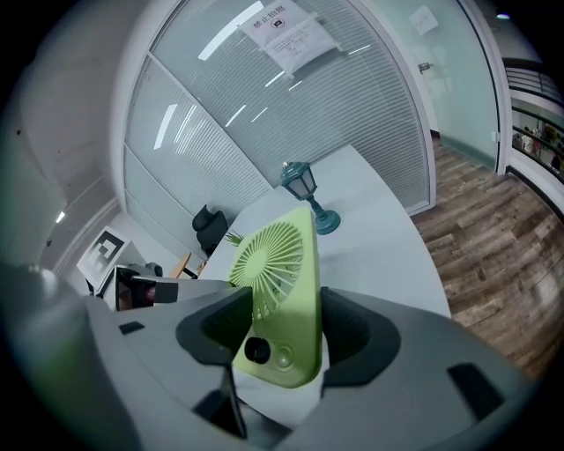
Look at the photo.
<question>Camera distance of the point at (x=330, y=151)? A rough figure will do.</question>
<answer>73 cm</answer>
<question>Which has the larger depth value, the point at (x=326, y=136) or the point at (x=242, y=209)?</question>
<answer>the point at (x=242, y=209)</answer>
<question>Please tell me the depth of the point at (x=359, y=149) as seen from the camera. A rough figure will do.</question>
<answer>67 cm</answer>
